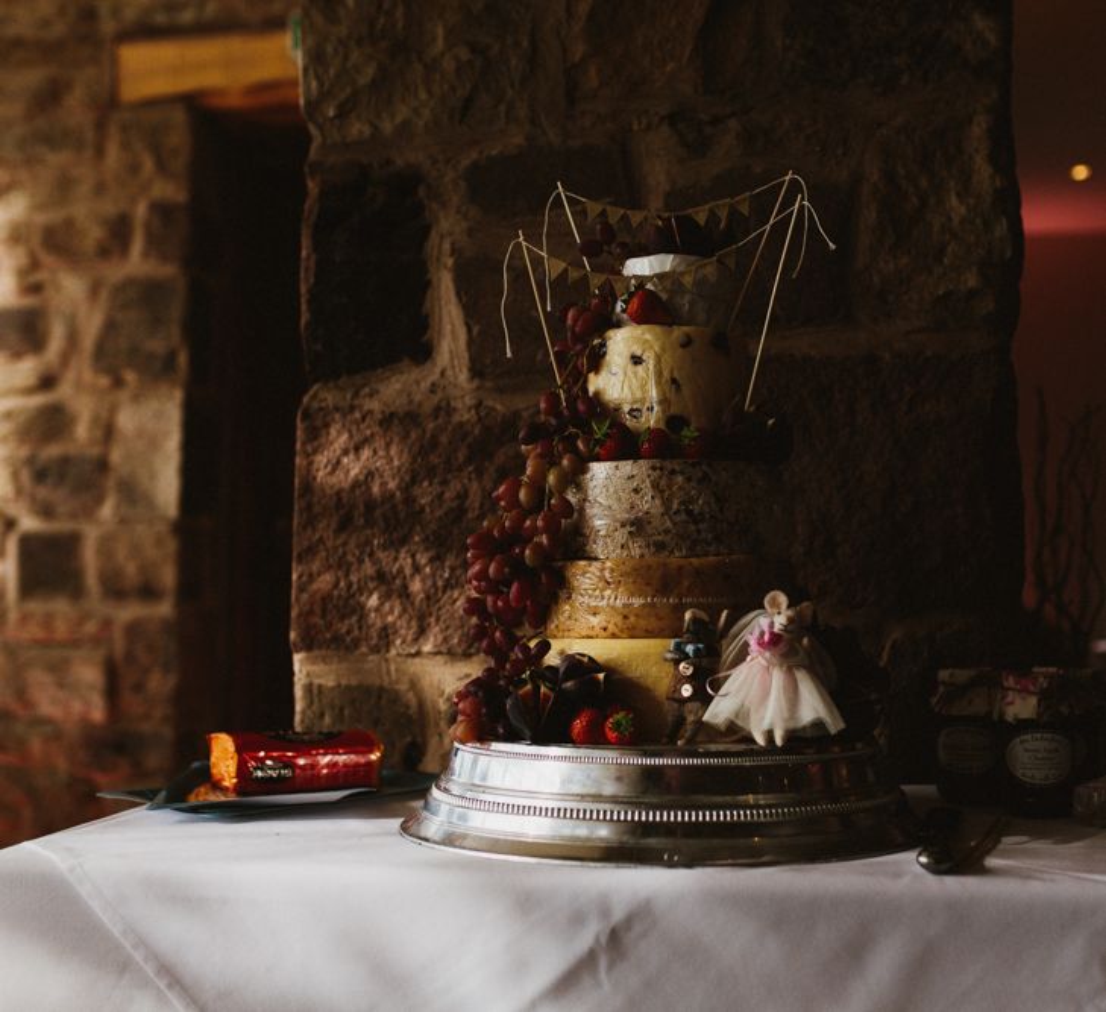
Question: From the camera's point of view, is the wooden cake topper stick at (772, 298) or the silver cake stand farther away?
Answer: The wooden cake topper stick

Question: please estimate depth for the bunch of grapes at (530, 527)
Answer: 171 cm

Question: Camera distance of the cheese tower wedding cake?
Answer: 168 cm

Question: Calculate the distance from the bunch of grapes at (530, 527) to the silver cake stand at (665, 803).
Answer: 32 cm

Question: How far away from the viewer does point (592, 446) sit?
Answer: 171 cm

